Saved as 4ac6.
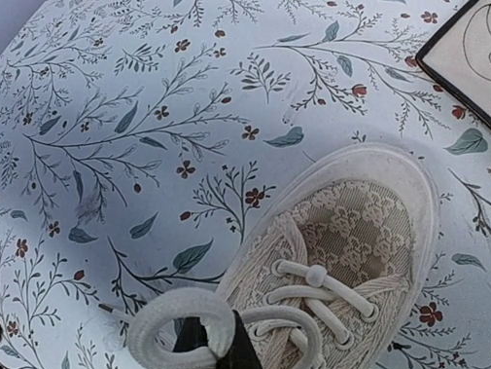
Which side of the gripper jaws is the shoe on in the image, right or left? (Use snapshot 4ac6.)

right

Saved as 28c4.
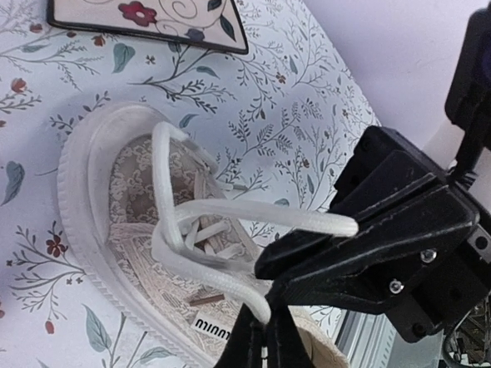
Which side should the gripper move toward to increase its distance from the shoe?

right

